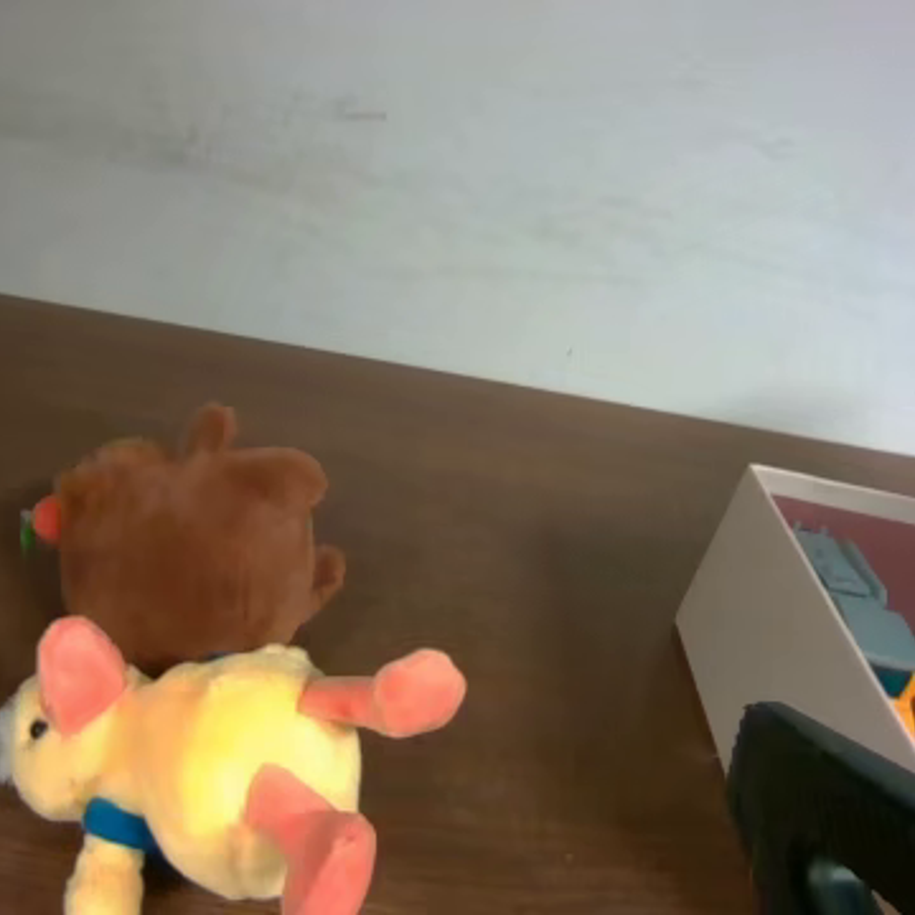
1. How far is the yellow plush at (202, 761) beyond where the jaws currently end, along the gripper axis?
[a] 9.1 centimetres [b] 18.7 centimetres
[a]
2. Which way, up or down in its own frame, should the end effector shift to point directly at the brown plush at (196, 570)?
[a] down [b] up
[a]
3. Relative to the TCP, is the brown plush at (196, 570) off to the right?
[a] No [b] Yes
[a]
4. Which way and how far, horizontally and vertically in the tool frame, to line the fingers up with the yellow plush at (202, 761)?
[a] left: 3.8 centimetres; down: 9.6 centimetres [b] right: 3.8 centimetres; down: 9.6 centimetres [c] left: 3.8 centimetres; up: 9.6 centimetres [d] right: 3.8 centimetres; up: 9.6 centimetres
[a]
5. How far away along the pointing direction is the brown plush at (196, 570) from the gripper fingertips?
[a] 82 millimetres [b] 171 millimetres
[b]
